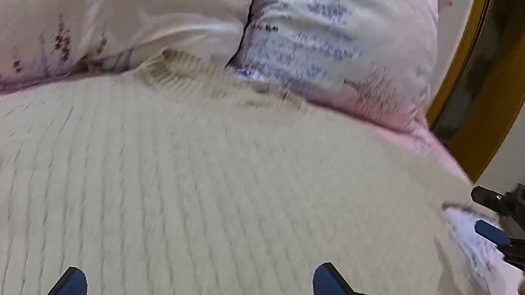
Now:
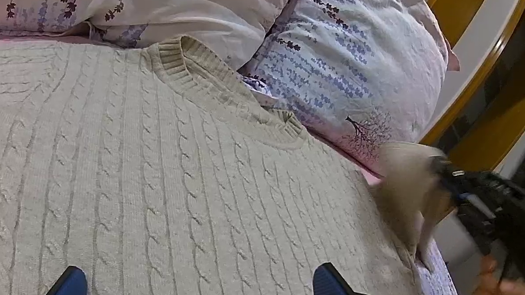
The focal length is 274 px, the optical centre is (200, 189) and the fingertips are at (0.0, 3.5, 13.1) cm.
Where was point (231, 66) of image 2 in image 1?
[218, 63]
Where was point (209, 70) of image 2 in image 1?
[196, 72]
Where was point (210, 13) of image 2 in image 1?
[182, 23]
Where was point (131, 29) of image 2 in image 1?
[121, 55]
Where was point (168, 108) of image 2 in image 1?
[164, 115]
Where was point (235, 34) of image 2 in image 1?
[212, 34]
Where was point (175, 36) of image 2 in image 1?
[158, 52]
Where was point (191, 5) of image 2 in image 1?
[163, 21]
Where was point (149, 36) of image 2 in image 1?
[137, 58]
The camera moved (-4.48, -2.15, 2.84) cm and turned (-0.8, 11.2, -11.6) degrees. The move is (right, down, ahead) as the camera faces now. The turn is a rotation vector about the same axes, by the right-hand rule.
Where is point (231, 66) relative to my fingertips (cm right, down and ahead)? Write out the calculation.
Same point in image 1: (218, 63)
Lens distortion: small
With the camera's turn undone = (218, 63) rotated by (0.8, -11.2, 11.6) degrees = (190, 60)
Parallax in x = 190 - 231 = -41 px
Pixels from centre = 190 - 200 = -10 px
Depth = (focal length * move right - pixels from centre * move ahead) / parallax = (274 * (-4.48) - (-10) * 2.84) / (-41) = (-1227.52 - (-28.4)) / (-41) = -1199.12 / (-41) = 29.2 cm
Right of the camera: about 3.6 cm
Down from the camera: about -14.4 cm
Offset = (right, down, depth) - fingertips = (3.6, -14.4, 29.2) - (0.0, 3.5, 13.1) = (3.6, -17.9, 16.1) cm
If I closed now, would that point be between the fingertips? no
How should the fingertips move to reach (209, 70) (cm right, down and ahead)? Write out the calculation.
Same point in image 1: (196, 72)
Lens distortion: small
With the camera's turn undone = (196, 72) rotated by (0.8, -11.2, 11.6) degrees = (167, 62)
Parallax in x = 167 - 209 = -42 px
Pixels from centre = 167 - 200 = -33 px
Depth = (focal length * move right - pixels from centre * move ahead) / parallax = (274 * (-4.48) - (-33) * 2.84) / (-42) = (-1227.52 - (-93.72)) / (-42) = -1133.8 / (-42) = 27.0 cm
Right of the camera: about 0.9 cm
Down from the camera: about -12.7 cm
Offset = (right, down, depth) - fingertips = (0.9, -12.7, 27.0) - (0.0, 3.5, 13.1) = (0.9, -16.2, 13.9) cm
If I closed now, would that point be between the fingertips? no
